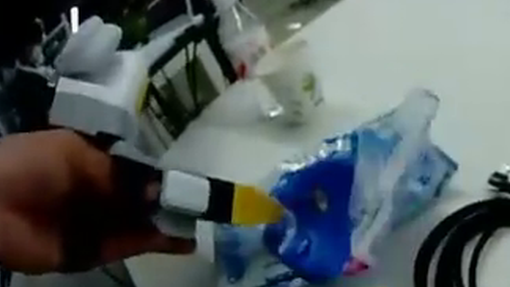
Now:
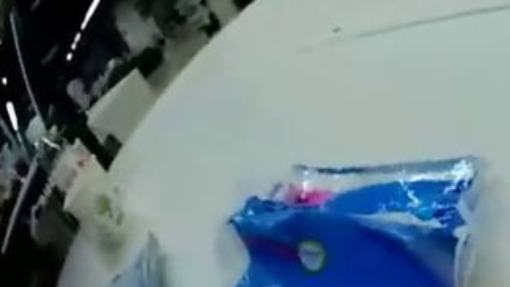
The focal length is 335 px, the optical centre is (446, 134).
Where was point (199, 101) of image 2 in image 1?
[387, 31]
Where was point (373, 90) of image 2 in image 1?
out of view
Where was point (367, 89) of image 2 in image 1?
out of view
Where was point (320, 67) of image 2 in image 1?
out of view
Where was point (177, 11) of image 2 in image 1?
out of view
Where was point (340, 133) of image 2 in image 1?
out of view
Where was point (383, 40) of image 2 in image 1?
out of view
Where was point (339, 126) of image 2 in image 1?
out of view
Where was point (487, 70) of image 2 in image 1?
out of view
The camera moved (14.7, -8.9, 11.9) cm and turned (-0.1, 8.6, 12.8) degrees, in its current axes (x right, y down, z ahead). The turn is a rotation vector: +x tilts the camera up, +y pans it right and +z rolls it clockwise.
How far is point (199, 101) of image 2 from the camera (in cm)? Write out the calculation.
Same point in image 1: (387, 31)
Lens distortion: too large to triangulate
Estimated depth ≈ 38.4 cm
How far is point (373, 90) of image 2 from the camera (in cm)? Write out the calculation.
Same point in image 1: out of view, so can't triangulate
Estimated depth ≈ 25.5 cm
